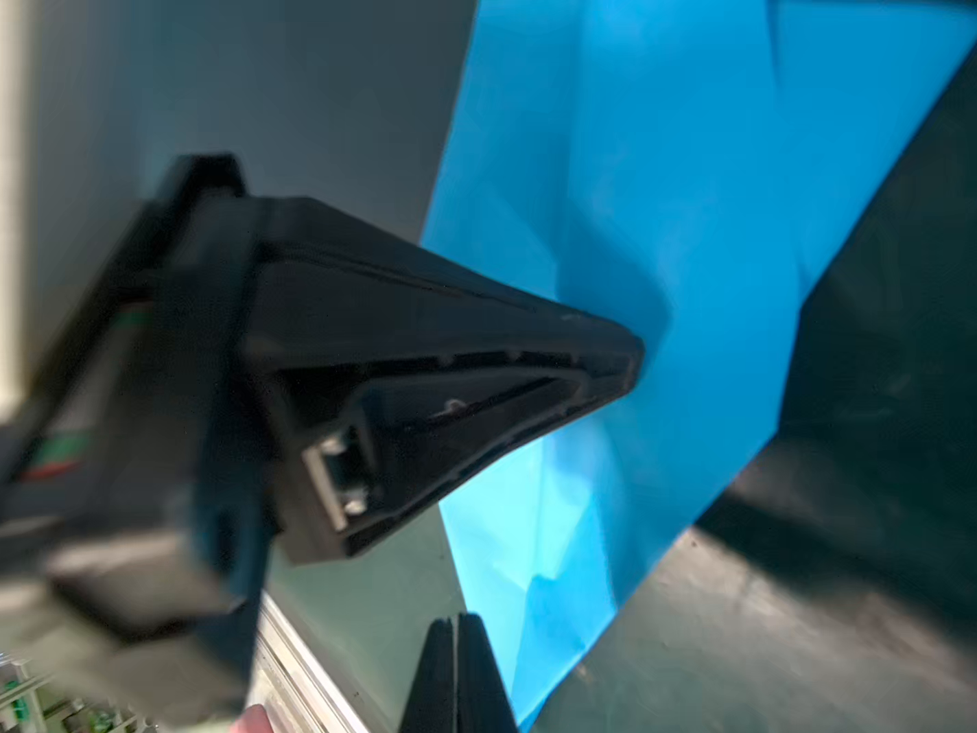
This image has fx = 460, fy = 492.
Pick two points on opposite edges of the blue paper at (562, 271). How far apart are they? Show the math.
Real size ≈ 9.9 cm
Edge pixels: (431, 203), (783, 387)
Size in the image = √((783 - 431)² + (387 - 203)²) = 397 px
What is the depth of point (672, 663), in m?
0.12
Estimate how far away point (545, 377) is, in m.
0.10
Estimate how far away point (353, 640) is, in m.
0.23
